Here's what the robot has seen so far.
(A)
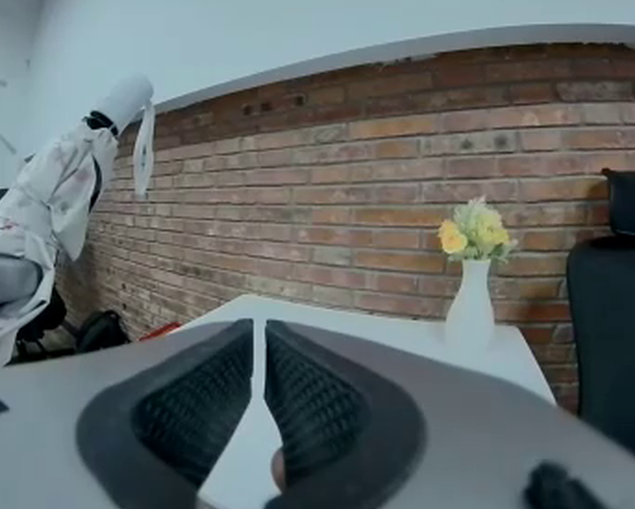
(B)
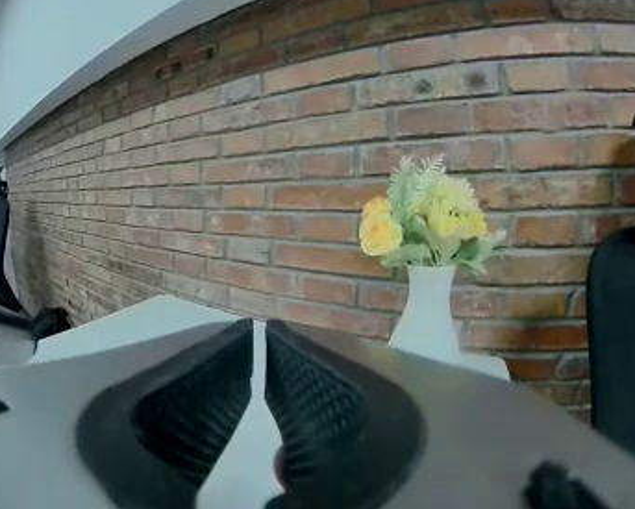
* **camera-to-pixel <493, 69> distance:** 36.3 cm
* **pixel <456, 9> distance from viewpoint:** 34.6 cm
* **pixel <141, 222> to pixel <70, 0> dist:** 88.9 cm
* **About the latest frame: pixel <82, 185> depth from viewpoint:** 83.9 cm
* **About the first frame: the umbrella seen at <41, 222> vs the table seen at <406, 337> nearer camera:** The umbrella
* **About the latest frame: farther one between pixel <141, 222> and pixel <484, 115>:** Pixel <141, 222>
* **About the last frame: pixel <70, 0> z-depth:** 47.5 cm
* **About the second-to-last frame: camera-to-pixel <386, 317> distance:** 81.2 cm
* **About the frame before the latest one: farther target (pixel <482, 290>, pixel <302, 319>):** Pixel <302, 319>
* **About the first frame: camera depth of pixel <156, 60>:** 76.2 cm
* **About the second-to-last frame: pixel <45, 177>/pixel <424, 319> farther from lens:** Pixel <424, 319>
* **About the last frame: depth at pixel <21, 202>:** 126.5 cm
